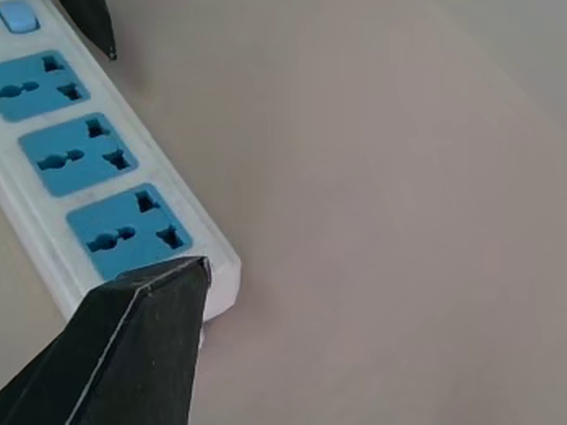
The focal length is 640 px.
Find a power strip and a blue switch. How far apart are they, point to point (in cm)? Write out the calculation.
Power strip: at (98, 206), depth ≈ 22.6 cm
Blue switch: at (15, 12), depth ≈ 27.1 cm
Offset across the image ≈ 10.0 cm
Depth offset = 27.1 - 22.6 = 4.5 cm
Straight-line distance = √(offset across the image² + depth offset²) = √(10.0² + 4.5²) = 11.0 cm
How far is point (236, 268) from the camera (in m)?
0.229
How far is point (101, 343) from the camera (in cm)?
6.8
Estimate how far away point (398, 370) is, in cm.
24.9
